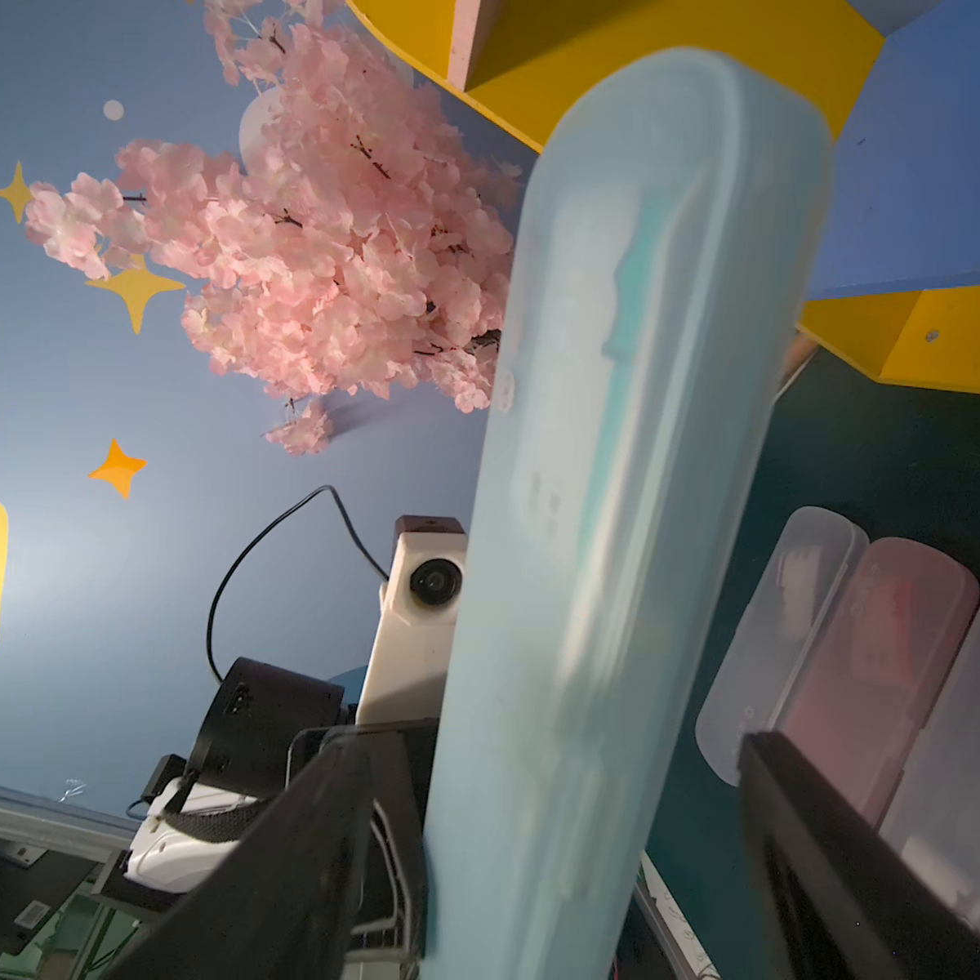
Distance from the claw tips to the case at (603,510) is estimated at 0.05 meters.
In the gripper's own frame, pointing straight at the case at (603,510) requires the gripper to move up.
